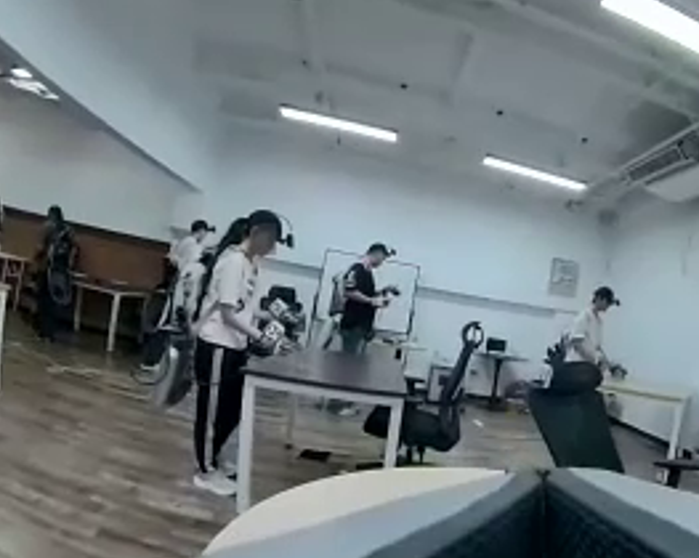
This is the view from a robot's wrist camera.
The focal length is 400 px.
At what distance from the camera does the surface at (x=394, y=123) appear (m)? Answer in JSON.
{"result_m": 5.07}
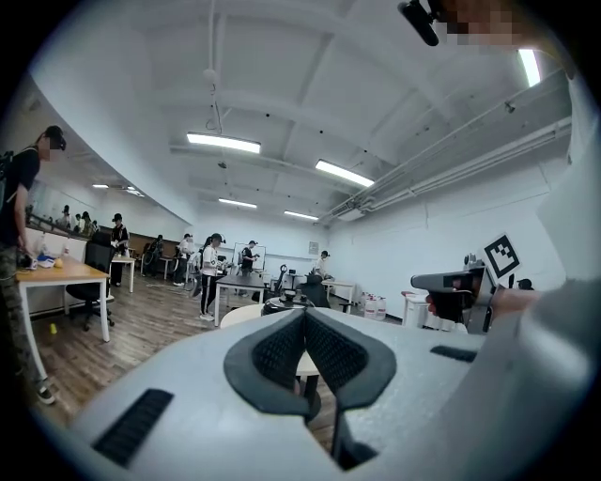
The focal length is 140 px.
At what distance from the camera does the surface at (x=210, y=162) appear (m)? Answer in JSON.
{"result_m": 3.35}
